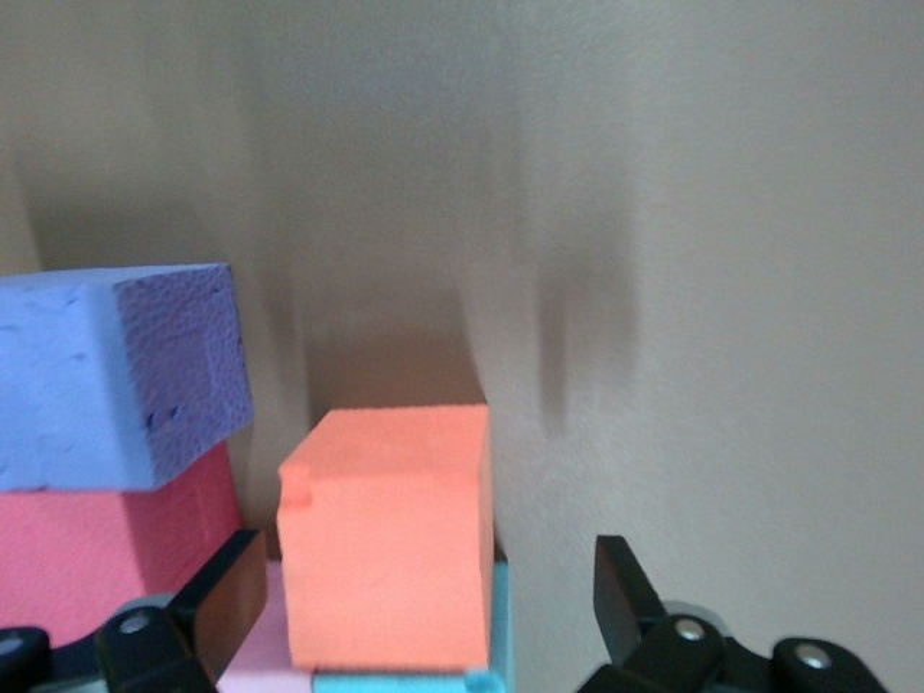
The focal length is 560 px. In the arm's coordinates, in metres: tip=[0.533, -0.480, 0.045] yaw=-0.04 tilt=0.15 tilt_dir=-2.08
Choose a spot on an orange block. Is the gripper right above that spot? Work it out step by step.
Orange block: pixel (389, 558)
Where the gripper would land: (431, 564)
Offset right in the picture ≈ -0.009 m
Offset up in the picture ≈ 0.011 m
Picture right, in the arm's axes = (cos(yaw), sin(yaw)) = (cos(-0.04), sin(-0.04)) = (0.999, -0.040)
Picture up, in the arm's axes = (-sin(yaw), cos(yaw)) = (0.040, 0.999)
Move = offset right × picture right + offset up × picture up = -0.009 × (0.999, -0.040) + 0.011 × (0.040, 0.999) = (-0.009, 0.011) m
New position = tip + move = (0.533, -0.480) + (-0.009, 0.011) = (0.524, -0.469) m
Length of the move = √((-0.009)² + 0.011²) = 0.014 m
Lined up (within 0.02 m)? 0.014 < 0.02, so yes
